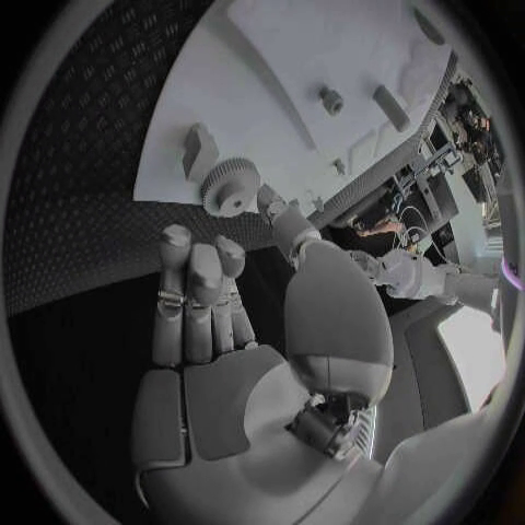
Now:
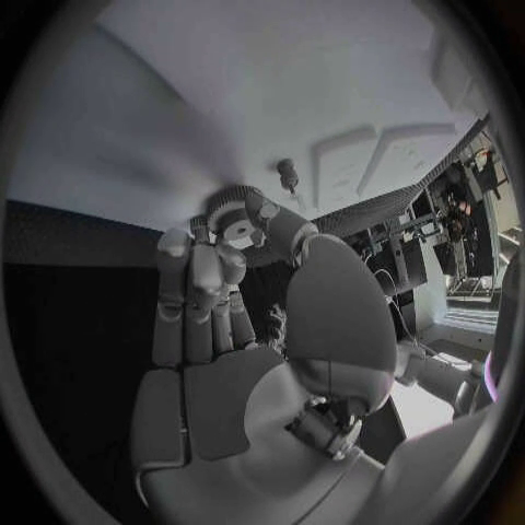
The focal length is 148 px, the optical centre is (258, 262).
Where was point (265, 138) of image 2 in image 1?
[332, 153]
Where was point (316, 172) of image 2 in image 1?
[352, 158]
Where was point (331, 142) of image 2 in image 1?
[358, 143]
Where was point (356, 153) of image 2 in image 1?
[370, 142]
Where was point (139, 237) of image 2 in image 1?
[252, 223]
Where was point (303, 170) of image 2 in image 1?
[345, 159]
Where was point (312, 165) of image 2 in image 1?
[349, 155]
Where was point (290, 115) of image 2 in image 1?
[342, 142]
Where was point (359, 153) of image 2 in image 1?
[371, 141]
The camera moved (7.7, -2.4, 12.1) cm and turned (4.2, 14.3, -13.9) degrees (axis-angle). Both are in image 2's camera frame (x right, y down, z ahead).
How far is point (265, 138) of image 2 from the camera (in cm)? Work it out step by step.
Match in image 1: (332, 153)
Lens distortion: too large to triangulate
Depth by eye ≈ 7.9 cm
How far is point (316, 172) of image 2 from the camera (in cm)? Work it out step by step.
Match in image 1: (352, 158)
Lens distortion: too large to triangulate
Depth by eye ≈ 11.6 cm
